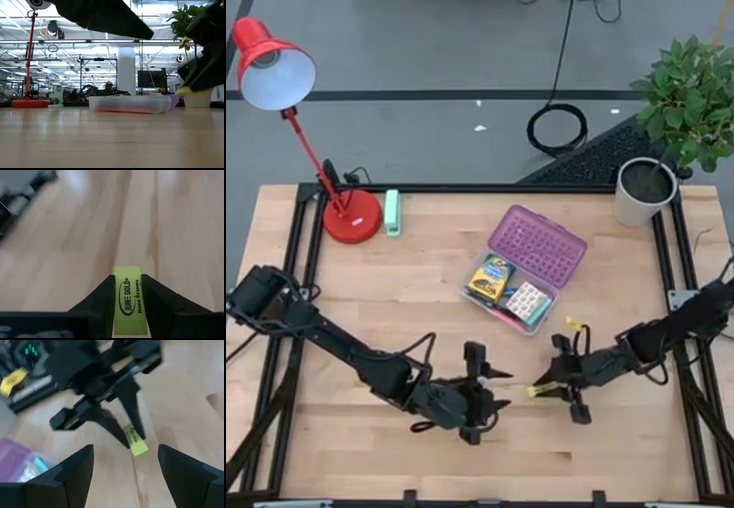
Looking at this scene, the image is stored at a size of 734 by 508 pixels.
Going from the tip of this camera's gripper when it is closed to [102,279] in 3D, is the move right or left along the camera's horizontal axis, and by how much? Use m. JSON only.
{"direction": "left", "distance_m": 0.021}

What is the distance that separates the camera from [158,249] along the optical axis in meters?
0.172

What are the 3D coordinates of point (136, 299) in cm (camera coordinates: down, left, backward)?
(3.0, -1.6, -9.9)

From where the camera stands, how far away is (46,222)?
0.792ft

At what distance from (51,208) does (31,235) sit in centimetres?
6.3

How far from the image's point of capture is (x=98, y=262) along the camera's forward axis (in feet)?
0.580

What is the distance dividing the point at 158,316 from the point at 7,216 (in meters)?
0.265

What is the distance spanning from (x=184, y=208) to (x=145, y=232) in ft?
0.220

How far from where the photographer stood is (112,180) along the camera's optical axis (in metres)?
0.281

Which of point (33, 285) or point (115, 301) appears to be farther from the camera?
point (33, 285)

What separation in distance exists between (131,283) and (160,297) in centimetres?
3.7

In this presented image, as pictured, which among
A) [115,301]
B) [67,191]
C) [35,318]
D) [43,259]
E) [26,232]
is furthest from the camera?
[67,191]

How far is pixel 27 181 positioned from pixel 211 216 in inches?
15.01

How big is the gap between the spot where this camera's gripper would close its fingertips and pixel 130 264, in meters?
0.059

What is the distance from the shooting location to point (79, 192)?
10.99 inches

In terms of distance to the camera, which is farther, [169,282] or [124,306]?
[169,282]

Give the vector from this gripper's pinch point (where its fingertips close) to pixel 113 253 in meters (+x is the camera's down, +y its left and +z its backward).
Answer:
(-0.019, 0.010, -0.071)

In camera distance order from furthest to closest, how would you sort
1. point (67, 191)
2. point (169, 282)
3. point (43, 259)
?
point (67, 191) > point (43, 259) > point (169, 282)

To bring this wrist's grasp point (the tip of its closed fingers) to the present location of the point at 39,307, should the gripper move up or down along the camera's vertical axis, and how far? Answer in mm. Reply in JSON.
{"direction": "down", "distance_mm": 36}

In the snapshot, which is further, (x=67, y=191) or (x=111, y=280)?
(x=67, y=191)

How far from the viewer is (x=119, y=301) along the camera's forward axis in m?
0.098

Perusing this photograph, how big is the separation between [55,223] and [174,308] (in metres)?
0.219

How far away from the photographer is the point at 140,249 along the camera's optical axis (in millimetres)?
177

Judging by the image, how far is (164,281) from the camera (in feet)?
0.487

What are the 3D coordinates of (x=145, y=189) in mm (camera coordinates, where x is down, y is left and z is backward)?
(-104, -54, -246)

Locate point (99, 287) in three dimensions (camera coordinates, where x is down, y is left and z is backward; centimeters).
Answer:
(1.8, 0.7, -8.3)

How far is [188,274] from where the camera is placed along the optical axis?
14.8cm
